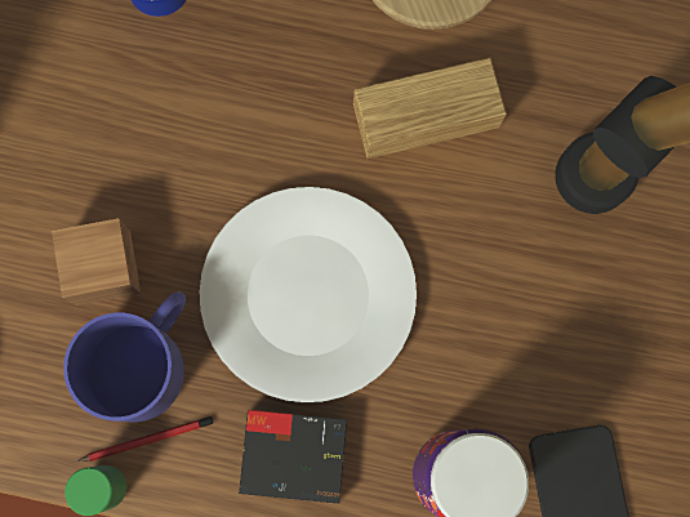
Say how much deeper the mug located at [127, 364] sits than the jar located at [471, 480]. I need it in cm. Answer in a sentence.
In this image, the mug located at [127, 364] is behind the jar located at [471, 480] by roughly 15.2 cm.
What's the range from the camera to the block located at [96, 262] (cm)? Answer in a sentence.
The distance from the camera to the block located at [96, 262] is 95.5 cm.
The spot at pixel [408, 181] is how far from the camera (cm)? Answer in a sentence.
The range from the camera to the spot at pixel [408, 181] is 103.3 cm.
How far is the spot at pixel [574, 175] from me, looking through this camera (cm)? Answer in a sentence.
The spot at pixel [574, 175] is at a depth of 100.1 cm.
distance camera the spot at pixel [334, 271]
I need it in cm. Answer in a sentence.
Looking through the camera, the spot at pixel [334, 271] is about 101.4 cm away.
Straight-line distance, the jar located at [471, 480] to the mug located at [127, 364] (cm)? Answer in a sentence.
The direct distance between the jar located at [471, 480] and the mug located at [127, 364] works out to 33.7 cm.
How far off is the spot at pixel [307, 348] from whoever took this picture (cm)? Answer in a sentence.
The depth of the spot at pixel [307, 348] is 100.2 cm.
